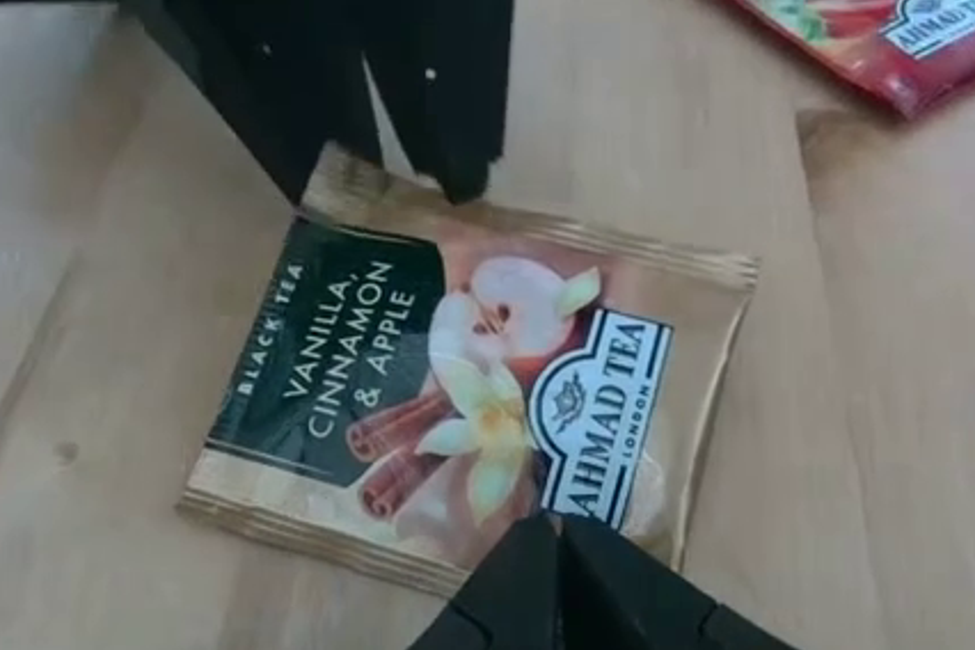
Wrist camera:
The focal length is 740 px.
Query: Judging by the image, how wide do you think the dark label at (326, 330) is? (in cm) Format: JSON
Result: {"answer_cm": 3.1}
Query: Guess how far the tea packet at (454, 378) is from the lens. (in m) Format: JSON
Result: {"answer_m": 0.121}
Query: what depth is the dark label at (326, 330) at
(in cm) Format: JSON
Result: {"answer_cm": 12.5}
